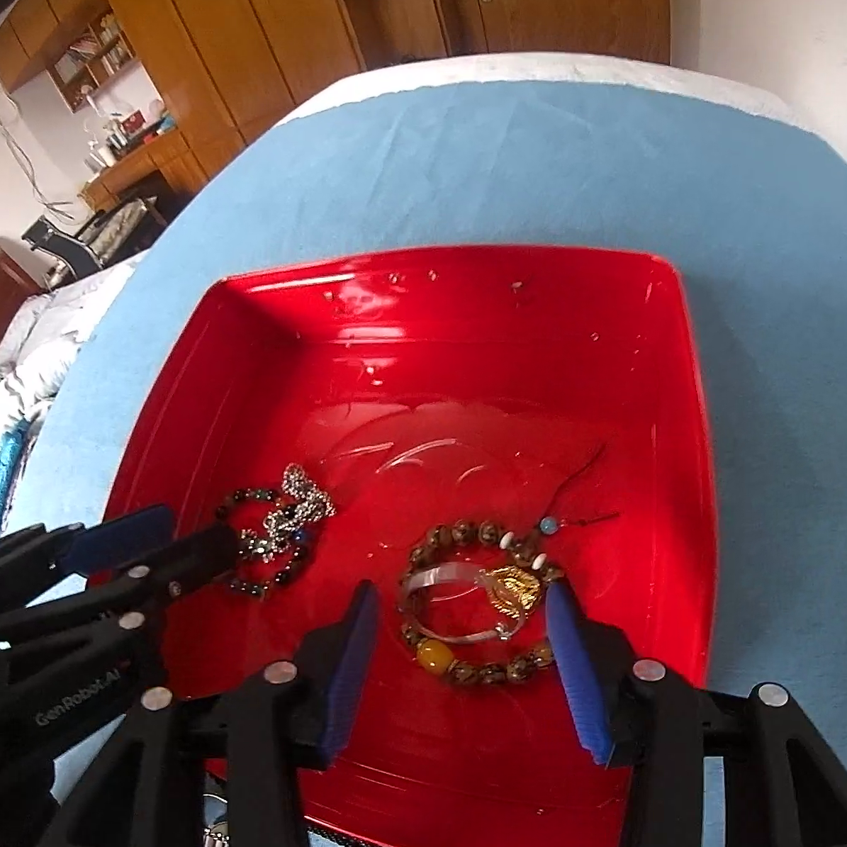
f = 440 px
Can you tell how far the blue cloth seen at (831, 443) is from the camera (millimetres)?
175 millimetres

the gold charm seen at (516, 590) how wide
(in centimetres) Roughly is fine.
2 centimetres

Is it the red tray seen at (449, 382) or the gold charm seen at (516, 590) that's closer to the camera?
The gold charm

